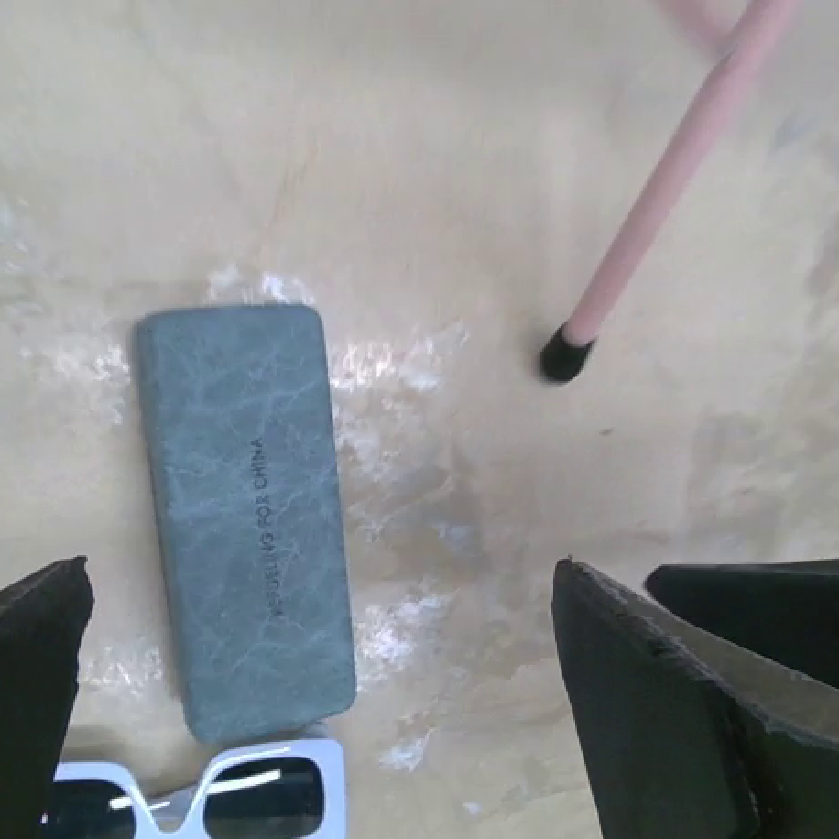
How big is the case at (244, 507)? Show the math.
Real size: about 16.0 cm
Edge pixels: (223, 306), (269, 735)
Apparent size = sqrt((269 - 223)^2 + (735 - 306)^2) = 431 px
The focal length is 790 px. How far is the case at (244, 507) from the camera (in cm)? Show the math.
Distance from the camera = focal length * real size / apparent size = 790 * 16.0 / 431 = 29.3 cm
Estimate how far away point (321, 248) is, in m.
0.33
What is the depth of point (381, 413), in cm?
34.5
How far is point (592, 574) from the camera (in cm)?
13.6
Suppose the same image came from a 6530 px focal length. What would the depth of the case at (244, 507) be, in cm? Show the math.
Distance from the camera = focal length * real size / apparent size = 6530 * 16.0 / 431 = 242.4 cm
